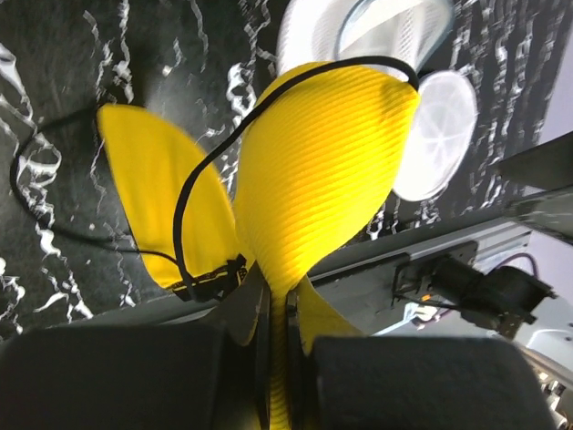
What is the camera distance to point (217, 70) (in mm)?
285

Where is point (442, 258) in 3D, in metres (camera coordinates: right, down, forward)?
(0.243, 0.067, 0.551)

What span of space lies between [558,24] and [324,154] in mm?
622

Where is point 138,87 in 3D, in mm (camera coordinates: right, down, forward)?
(-109, -94, 259)

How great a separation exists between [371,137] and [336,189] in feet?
0.069

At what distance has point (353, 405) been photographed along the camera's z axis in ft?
0.096

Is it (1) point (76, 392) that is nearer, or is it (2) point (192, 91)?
(1) point (76, 392)

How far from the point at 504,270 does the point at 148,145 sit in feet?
1.548

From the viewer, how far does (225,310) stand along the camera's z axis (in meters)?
0.087

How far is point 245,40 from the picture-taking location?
289mm

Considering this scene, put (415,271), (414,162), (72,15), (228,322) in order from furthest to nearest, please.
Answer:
(415,271)
(414,162)
(72,15)
(228,322)

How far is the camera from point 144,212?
0.904ft

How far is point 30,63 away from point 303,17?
0.616ft

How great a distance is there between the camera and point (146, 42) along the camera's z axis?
0.252m

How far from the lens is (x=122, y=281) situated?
11.88 inches

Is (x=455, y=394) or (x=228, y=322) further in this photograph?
(x=228, y=322)

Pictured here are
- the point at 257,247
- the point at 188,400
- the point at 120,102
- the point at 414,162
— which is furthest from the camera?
the point at 414,162

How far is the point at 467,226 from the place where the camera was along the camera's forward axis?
593 millimetres

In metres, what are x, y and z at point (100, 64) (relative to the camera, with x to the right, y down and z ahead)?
(-0.128, -0.104, 0.242)

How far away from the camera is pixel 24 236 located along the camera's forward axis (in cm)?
25.2

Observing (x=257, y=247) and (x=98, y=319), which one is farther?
(x=98, y=319)

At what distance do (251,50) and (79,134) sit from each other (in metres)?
0.149

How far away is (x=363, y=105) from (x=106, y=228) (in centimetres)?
24.0
